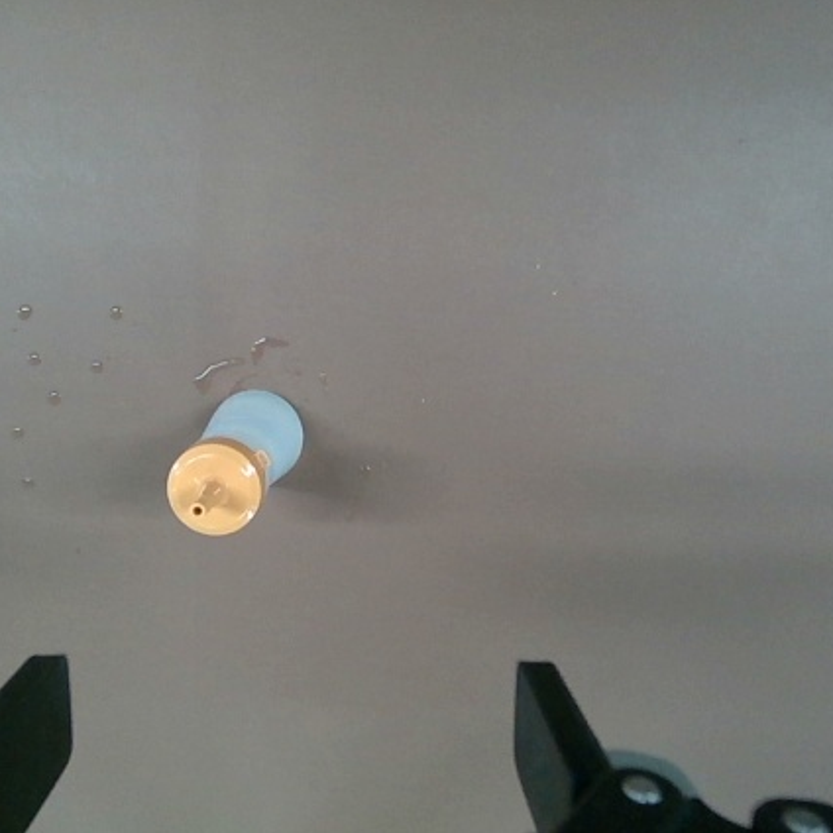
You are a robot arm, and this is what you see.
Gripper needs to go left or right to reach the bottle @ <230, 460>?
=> Pretty sure it's left.
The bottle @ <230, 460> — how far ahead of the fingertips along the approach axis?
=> Approx. 259 millimeters.
